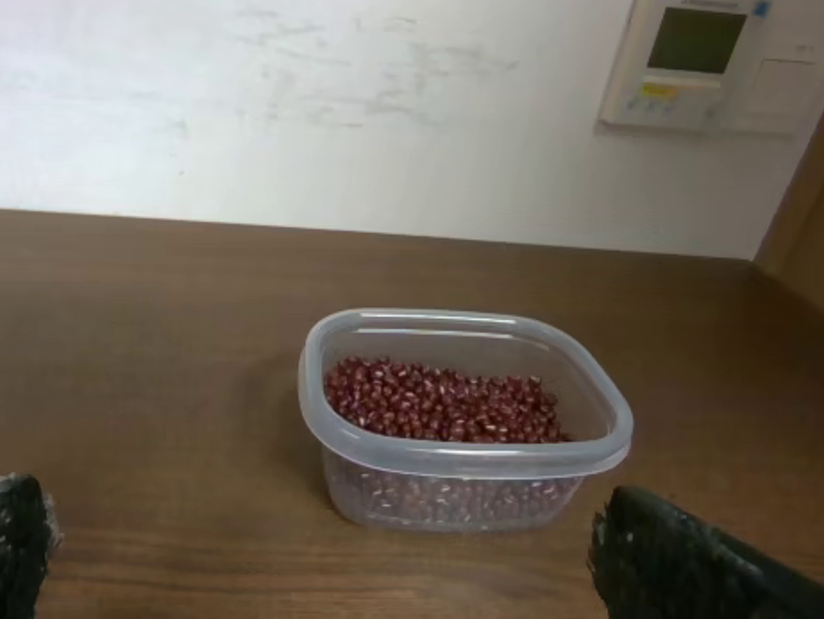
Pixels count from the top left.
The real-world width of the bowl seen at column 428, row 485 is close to 155 millimeters.
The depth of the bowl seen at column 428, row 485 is 265 millimeters.
